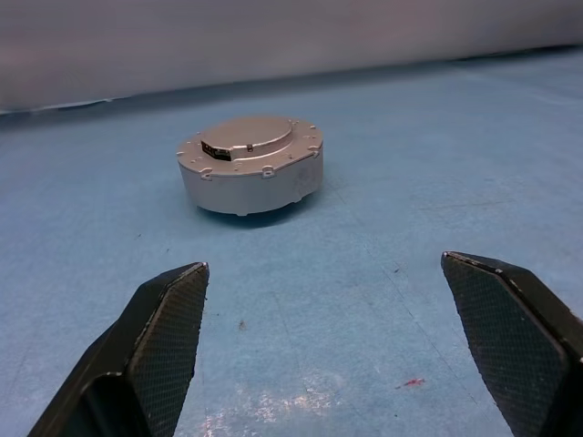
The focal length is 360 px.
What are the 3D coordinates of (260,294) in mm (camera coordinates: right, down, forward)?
(-16, 38, 189)

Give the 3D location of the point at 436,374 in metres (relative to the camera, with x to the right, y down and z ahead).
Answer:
(0.060, 0.064, 0.148)

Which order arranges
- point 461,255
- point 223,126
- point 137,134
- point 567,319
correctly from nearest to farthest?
point 567,319 → point 461,255 → point 223,126 → point 137,134

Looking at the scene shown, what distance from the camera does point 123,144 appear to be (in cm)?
36.7

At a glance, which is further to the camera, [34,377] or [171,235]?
[171,235]

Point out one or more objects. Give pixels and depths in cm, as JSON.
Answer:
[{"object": "housing", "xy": [251, 181], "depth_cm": 22.6}]

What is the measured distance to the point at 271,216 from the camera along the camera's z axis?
0.244 meters

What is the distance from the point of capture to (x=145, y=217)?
0.828 feet

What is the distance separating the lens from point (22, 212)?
0.268 metres

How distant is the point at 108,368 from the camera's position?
0.060 m

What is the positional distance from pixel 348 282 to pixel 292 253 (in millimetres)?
39

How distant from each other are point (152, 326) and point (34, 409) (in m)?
0.128

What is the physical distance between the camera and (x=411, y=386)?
0.145 metres

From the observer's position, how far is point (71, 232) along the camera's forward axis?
0.244 m

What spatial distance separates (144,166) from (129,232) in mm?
103

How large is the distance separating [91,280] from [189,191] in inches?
3.32

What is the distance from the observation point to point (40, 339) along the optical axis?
175mm

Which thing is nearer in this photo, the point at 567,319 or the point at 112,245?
the point at 567,319
